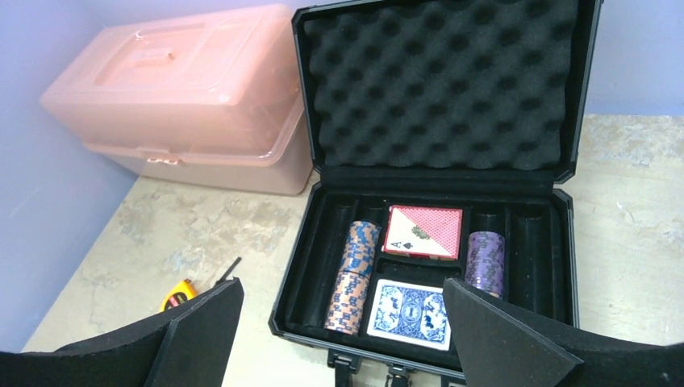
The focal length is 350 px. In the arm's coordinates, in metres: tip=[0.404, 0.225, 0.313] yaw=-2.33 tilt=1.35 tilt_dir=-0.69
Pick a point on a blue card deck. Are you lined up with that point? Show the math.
Blue card deck: at (407, 311)
Going straight down, the gripper lands at: (423, 371)
Offset right in the picture: about -0.012 m
Offset up in the picture: about 0.065 m
Picture right, in the arm's axes = (cos(yaw), sin(yaw)) = (cos(-2.33), sin(-2.33)) = (-0.688, -0.725)
Picture up, in the arm's axes = (-sin(yaw), cos(yaw)) = (0.725, -0.688)
Move = offset right * picture right + offset up * picture up = -0.012 * (-0.688, -0.725) + 0.065 * (0.725, -0.688) = (0.055, -0.036) m
Goal = tip + move = (0.404, 0.225) + (0.055, -0.036) = (0.459, 0.189) m
Distance to move = sqrt(0.055^2 + (-0.036)^2) = 0.066 m
Lined up (within 0.02 m)? 0.066 >= 0.02, so no
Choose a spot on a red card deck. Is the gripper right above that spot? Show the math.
Red card deck: at (422, 232)
Going straight down, the gripper lands at: (423, 371)
Offset right in the picture: about 0.018 m
Offset up in the picture: about 0.161 m
Picture right, in the arm's axes = (cos(yaw), sin(yaw)) = (cos(-2.33), sin(-2.33)) = (-0.688, -0.725)
Picture up, in the arm's axes = (-sin(yaw), cos(yaw)) = (0.725, -0.688)
Move = offset right * picture right + offset up * picture up = 0.018 * (-0.688, -0.725) + 0.161 * (0.725, -0.688) = (0.104, -0.124) m
Goal = tip + move = (0.404, 0.225) + (0.104, -0.124) = (0.508, 0.101) m
Distance to move = sqrt(0.104^2 + (-0.124)^2) = 0.162 m
Lined up (within 0.02 m)? 0.162 >= 0.02, so no
